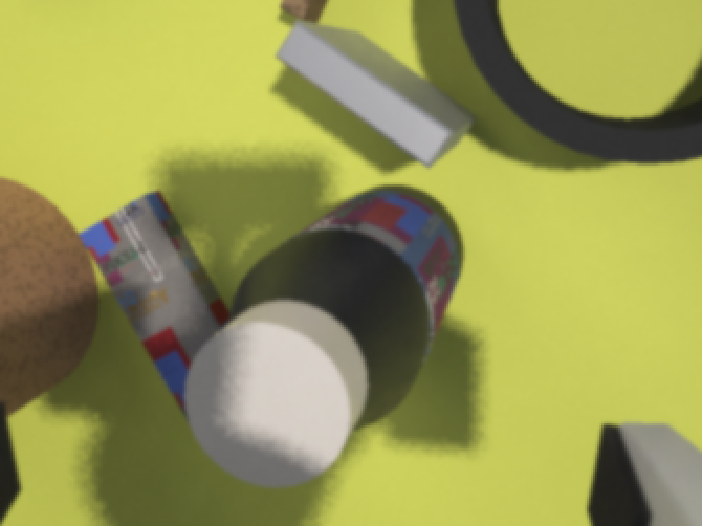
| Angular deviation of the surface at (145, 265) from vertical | 90° |
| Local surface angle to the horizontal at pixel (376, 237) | 90° |
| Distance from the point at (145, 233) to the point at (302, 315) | 12.9 centimetres |
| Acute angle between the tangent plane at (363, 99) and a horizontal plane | 1° |
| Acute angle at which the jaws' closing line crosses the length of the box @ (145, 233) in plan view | 58° |
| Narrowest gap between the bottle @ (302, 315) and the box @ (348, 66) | 1.8 centimetres |
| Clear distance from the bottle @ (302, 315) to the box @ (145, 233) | 3.8 centimetres |
